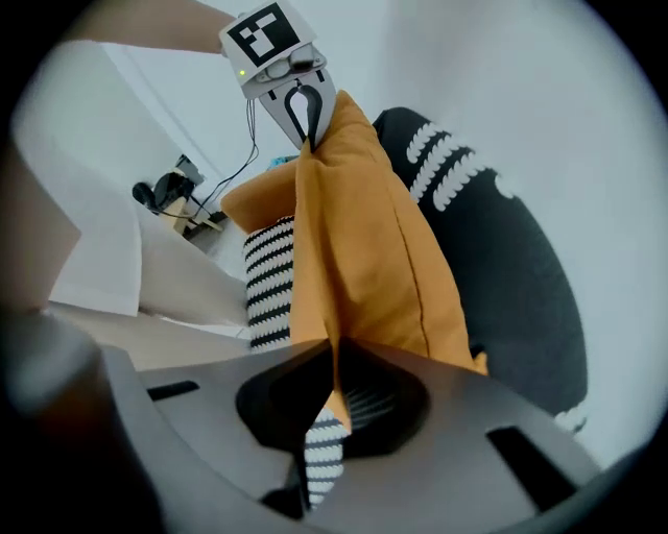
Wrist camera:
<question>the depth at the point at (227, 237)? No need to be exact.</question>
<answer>Somewhere near 114 cm.</answer>
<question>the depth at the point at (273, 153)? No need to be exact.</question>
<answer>Somewhere near 88 cm.</answer>
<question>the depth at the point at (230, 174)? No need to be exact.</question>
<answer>Somewhere near 91 cm.</answer>
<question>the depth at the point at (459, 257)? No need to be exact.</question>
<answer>Somewhere near 26 cm.</answer>
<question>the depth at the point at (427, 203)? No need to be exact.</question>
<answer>Somewhere near 31 cm.</answer>
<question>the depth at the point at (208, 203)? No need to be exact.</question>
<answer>Somewhere near 106 cm.</answer>
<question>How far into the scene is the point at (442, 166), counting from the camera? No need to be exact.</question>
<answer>That's 25 cm.</answer>
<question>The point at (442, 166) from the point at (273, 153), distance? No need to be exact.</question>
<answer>Just about 105 cm.</answer>
